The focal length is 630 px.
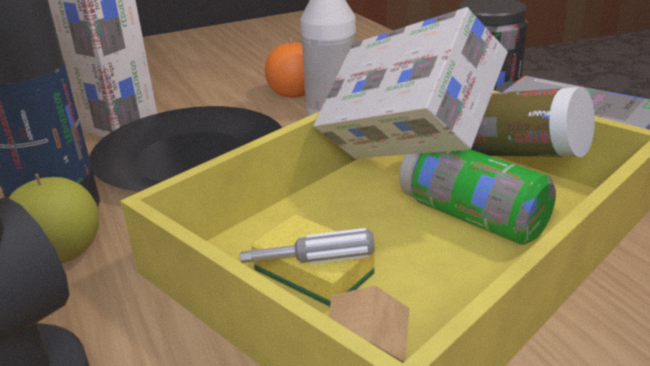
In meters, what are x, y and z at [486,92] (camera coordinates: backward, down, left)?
(-0.556, -0.080, -0.143)

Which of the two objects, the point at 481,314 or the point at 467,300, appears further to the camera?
the point at 467,300

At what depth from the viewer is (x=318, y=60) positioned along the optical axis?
0.79 metres

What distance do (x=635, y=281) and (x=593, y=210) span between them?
0.287ft

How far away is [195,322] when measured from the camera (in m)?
0.50

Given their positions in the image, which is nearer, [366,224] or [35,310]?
[35,310]

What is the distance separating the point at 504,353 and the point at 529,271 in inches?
2.46

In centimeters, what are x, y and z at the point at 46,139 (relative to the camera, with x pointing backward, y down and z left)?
(-58.7, -4.1, 26.1)

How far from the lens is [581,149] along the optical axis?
0.56 m

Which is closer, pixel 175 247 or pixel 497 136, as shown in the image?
pixel 175 247

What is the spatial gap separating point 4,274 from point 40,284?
22 mm

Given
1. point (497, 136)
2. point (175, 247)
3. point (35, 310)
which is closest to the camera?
point (35, 310)

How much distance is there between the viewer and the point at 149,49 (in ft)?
3.77

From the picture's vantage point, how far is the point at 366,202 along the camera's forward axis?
641 millimetres

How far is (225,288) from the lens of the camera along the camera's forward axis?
447mm

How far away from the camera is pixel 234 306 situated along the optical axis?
44.8 centimetres

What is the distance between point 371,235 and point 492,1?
43.4cm

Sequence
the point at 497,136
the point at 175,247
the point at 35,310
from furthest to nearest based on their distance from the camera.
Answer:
the point at 497,136 > the point at 175,247 > the point at 35,310

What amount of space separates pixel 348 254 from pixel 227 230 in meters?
0.16

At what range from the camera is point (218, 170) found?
1.890 ft

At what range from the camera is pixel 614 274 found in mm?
527

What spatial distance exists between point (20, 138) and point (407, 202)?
0.37 m

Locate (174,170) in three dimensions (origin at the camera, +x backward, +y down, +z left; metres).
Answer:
(-0.719, -0.015, 0.173)
